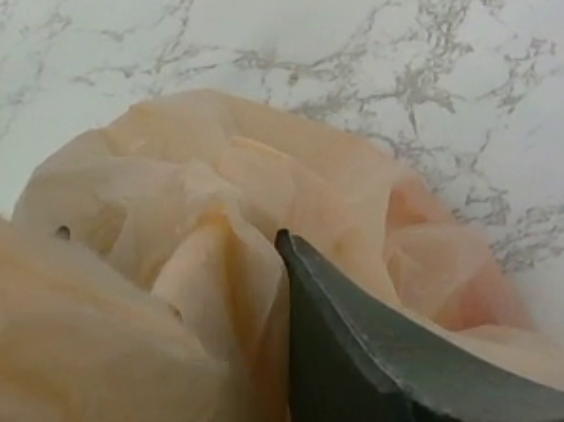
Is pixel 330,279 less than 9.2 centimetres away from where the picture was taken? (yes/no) no
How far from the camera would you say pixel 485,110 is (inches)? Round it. Close to 15 inches.
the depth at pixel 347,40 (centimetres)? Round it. Depth: 40 centimetres.
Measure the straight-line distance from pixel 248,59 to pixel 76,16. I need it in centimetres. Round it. About 12 centimetres.
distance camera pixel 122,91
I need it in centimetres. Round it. 42 centimetres from the camera.
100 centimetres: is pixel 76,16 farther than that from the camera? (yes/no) no
